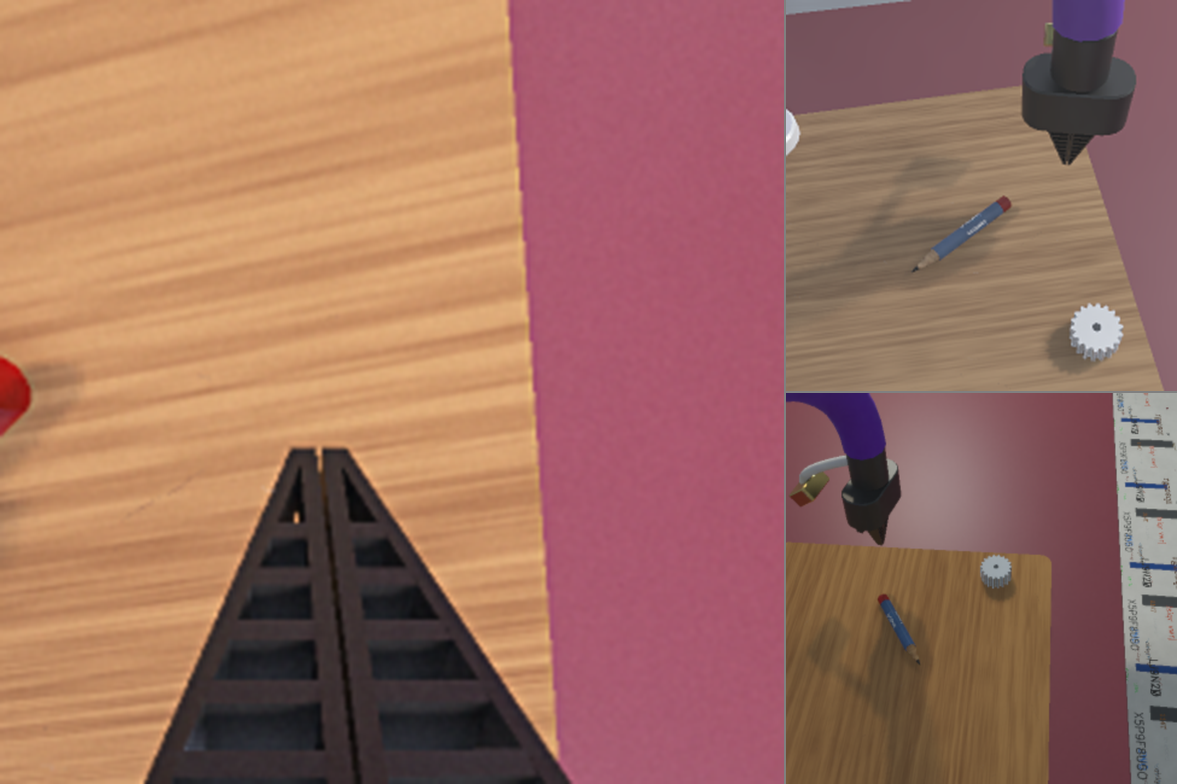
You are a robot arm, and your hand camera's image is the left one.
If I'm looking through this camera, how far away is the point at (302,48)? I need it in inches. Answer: approximately 5.1 inches
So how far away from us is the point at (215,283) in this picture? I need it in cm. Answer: approximately 15.8 centimetres
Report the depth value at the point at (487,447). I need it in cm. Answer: approximately 19.6 centimetres
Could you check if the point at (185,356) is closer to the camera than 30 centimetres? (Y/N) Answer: Y
